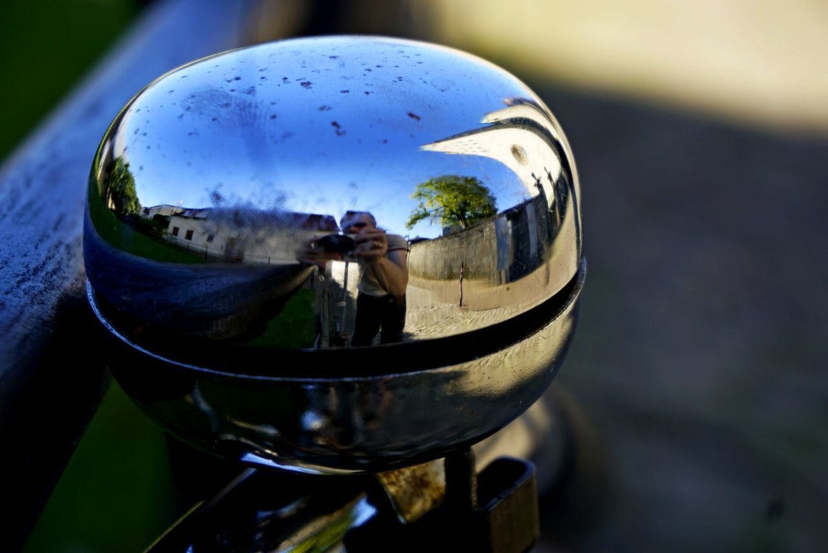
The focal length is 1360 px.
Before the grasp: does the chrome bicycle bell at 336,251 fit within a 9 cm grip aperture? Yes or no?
Yes
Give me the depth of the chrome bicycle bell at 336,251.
15.7 cm
